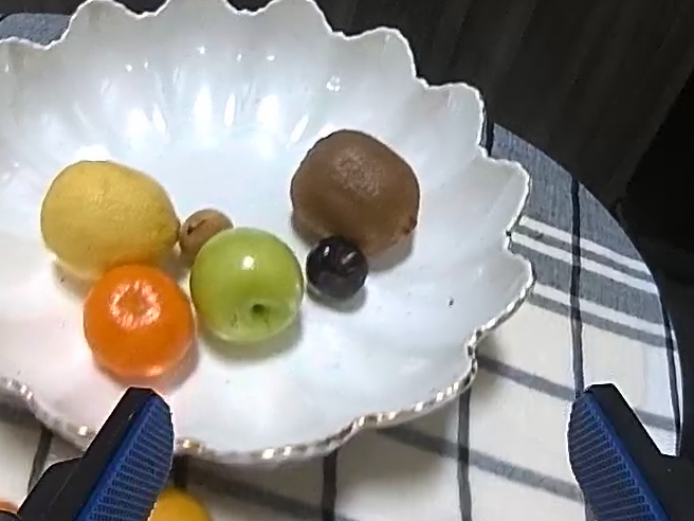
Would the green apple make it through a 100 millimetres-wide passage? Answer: Yes.
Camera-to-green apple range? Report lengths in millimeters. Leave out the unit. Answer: 253
